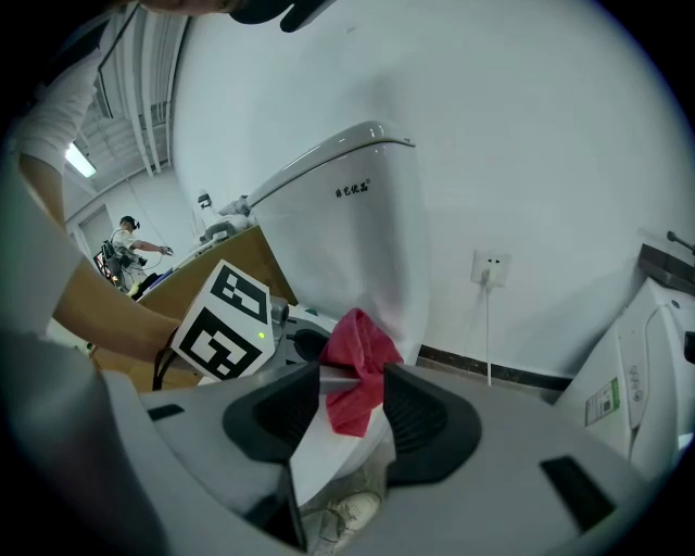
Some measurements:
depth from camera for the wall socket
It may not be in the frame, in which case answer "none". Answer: 30.3 cm.
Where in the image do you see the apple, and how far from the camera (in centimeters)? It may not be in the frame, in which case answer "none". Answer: none
